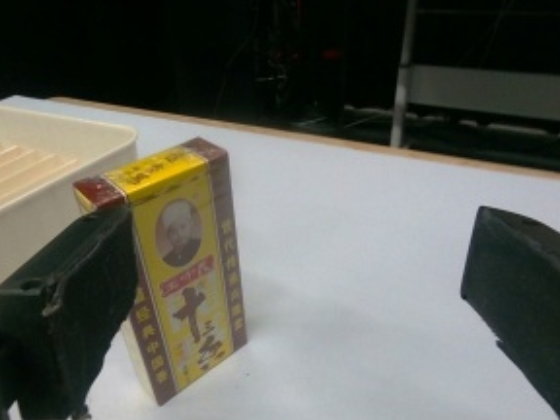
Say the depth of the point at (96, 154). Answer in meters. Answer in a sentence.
Measured from the camera, the point at (96, 154) is 0.303 meters away.
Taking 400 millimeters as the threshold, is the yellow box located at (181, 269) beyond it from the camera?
no
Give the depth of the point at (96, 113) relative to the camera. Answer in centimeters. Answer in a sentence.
Measured from the camera, the point at (96, 113) is 58.7 centimeters away.
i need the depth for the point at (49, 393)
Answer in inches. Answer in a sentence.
From where the picture was taken, the point at (49, 393) is about 2.5 inches away.
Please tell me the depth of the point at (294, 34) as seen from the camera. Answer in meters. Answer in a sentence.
The range from the camera to the point at (294, 34) is 1.712 meters.
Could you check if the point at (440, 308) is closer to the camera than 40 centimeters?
yes
